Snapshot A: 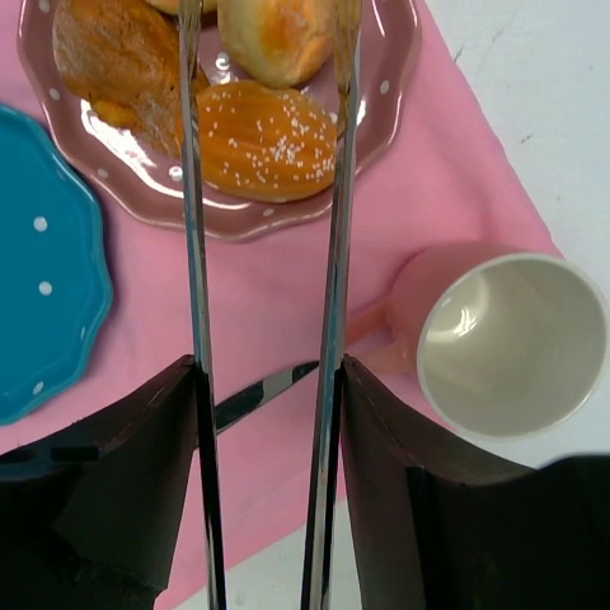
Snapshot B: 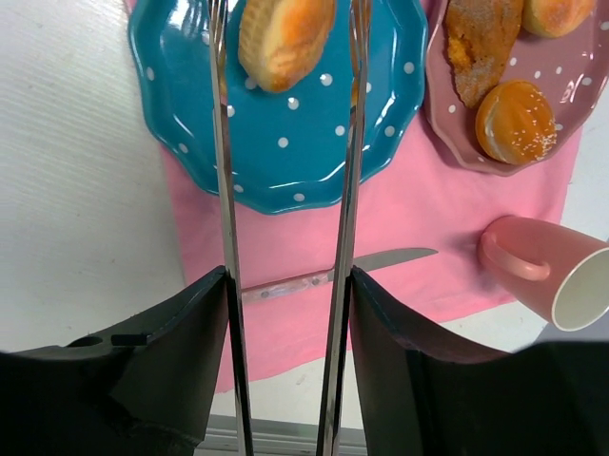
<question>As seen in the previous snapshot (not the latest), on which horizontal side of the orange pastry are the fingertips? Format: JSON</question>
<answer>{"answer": "right"}</answer>
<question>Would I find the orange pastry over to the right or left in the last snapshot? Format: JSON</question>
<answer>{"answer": "right"}</answer>
